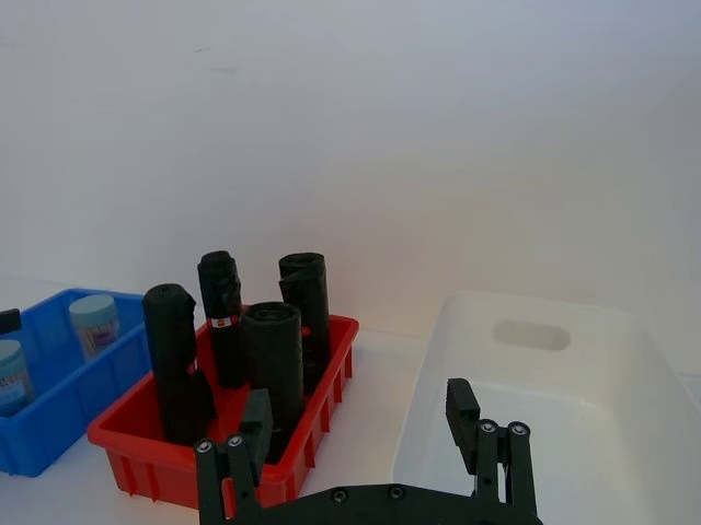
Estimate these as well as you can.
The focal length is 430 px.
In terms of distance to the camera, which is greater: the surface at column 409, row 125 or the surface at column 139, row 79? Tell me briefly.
I'd go with the surface at column 139, row 79.
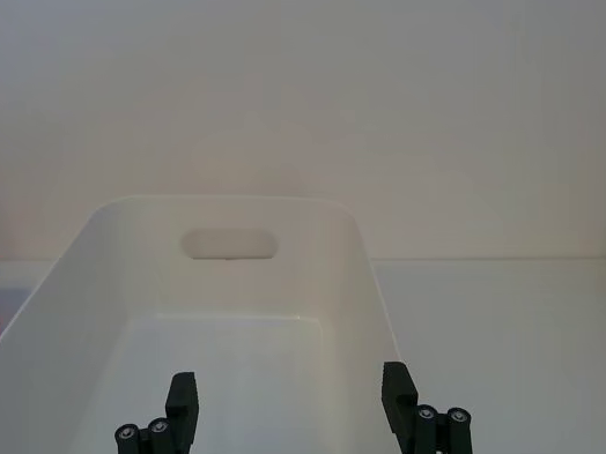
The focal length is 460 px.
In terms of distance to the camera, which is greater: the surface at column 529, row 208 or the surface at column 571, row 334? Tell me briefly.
I'd go with the surface at column 529, row 208.
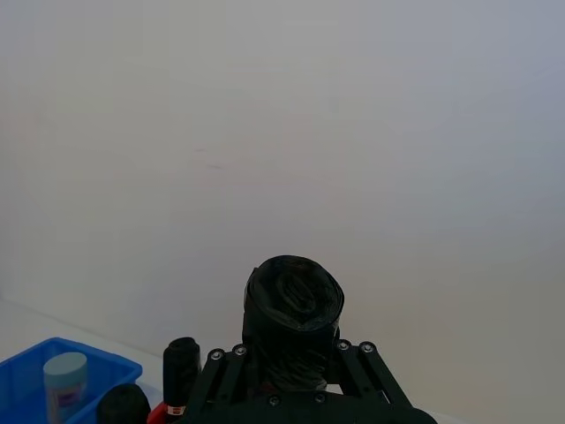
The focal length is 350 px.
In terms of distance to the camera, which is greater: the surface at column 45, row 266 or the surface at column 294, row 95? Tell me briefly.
I'd go with the surface at column 45, row 266.
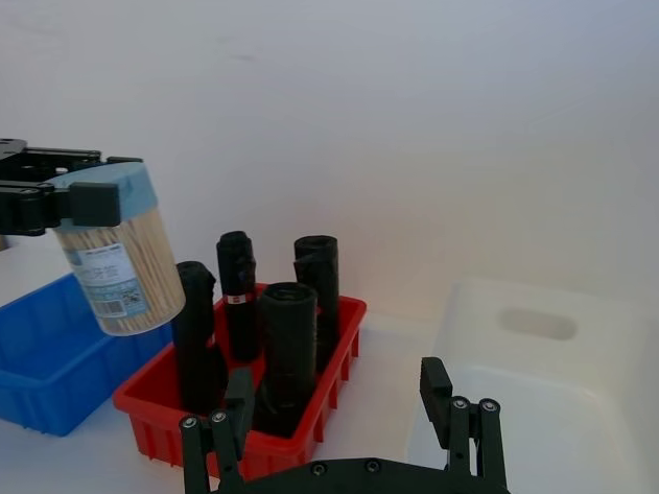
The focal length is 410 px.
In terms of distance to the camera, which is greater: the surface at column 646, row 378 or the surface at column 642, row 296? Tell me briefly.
I'd go with the surface at column 642, row 296.
